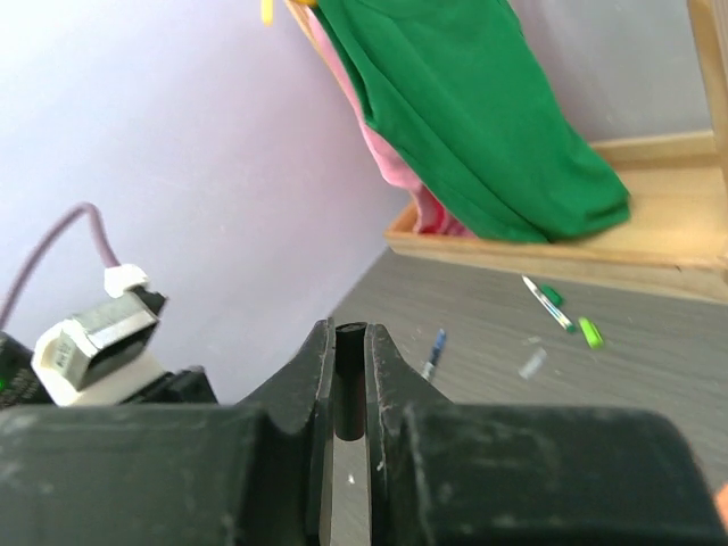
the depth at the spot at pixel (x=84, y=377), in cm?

~22.3 cm

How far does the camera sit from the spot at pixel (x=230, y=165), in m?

~0.804 m

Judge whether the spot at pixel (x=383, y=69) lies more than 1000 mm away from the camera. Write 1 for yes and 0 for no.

0

